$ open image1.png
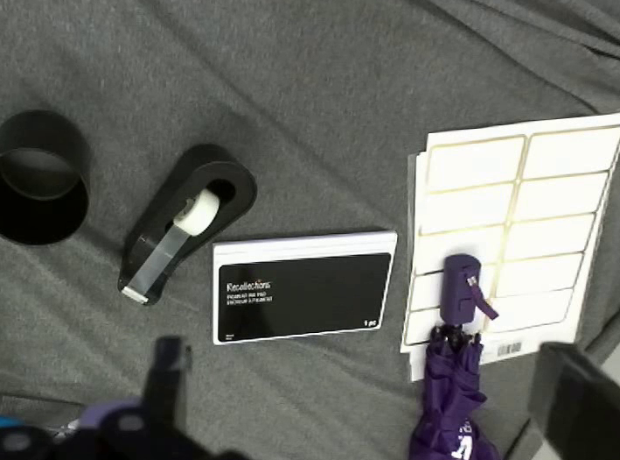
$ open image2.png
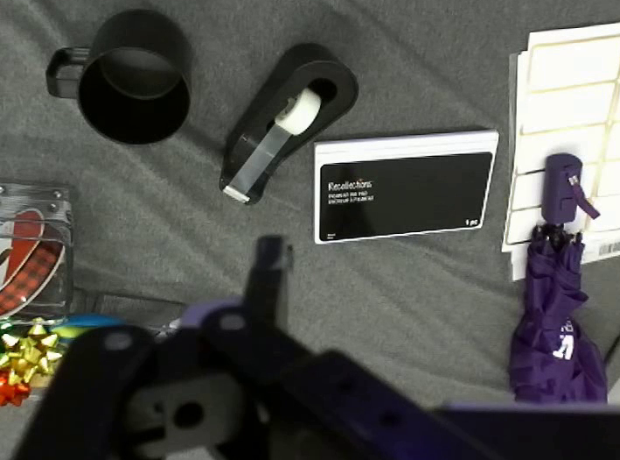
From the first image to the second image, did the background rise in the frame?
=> Yes
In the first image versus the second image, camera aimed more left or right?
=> Right
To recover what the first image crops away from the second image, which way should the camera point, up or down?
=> Down
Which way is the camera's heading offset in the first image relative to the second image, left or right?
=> Right
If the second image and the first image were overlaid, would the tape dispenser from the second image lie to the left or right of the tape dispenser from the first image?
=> Right
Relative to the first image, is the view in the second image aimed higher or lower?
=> Lower
